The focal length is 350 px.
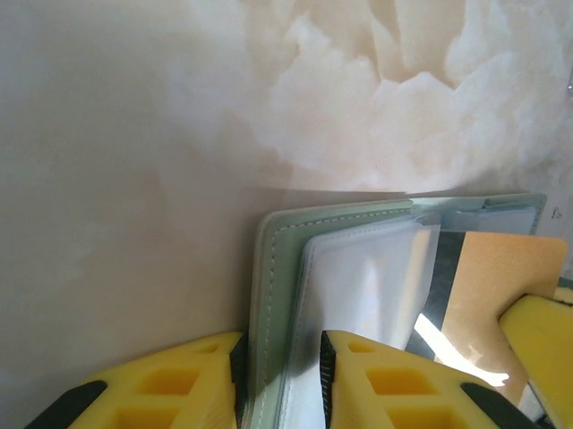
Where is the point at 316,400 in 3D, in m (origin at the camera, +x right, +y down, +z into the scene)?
(0.011, 0.057, 0.108)

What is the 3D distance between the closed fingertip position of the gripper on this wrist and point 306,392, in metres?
0.020

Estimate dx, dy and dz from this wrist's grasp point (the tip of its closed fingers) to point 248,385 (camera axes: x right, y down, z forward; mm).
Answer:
(-9, 9, -4)

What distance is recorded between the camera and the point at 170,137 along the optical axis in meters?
0.066

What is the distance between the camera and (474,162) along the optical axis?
129 mm

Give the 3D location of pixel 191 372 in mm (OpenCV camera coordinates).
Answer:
(-18, 31, 70)

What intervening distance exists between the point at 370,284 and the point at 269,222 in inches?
1.73

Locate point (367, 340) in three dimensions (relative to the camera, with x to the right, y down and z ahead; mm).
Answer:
(20, 29, 82)

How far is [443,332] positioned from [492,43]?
0.320ft

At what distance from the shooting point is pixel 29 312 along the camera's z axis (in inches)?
2.41

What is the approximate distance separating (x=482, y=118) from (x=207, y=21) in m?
0.103

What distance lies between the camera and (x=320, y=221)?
3.45 inches

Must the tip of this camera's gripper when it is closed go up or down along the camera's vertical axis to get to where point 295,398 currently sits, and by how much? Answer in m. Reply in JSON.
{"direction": "down", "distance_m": 0.017}

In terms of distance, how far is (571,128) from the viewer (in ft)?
0.558

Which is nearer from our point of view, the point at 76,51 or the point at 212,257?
the point at 76,51

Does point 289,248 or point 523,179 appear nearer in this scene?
point 289,248

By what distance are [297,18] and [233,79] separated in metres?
0.019

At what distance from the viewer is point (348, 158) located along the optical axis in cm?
9.3

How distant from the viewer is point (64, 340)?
0.217 feet

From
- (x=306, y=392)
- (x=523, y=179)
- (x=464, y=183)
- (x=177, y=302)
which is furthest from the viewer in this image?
(x=523, y=179)

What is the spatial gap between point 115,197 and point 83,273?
0.051ft

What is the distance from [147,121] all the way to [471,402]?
7.3cm

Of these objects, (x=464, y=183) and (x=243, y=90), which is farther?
(x=464, y=183)

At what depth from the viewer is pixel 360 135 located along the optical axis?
0.093m

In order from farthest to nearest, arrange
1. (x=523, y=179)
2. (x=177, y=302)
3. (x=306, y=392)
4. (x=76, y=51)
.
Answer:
1. (x=523, y=179)
2. (x=306, y=392)
3. (x=177, y=302)
4. (x=76, y=51)

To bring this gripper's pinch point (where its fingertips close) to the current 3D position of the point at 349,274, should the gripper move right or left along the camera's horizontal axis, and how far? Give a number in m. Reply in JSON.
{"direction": "right", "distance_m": 0.019}

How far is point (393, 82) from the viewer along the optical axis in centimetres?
9.3
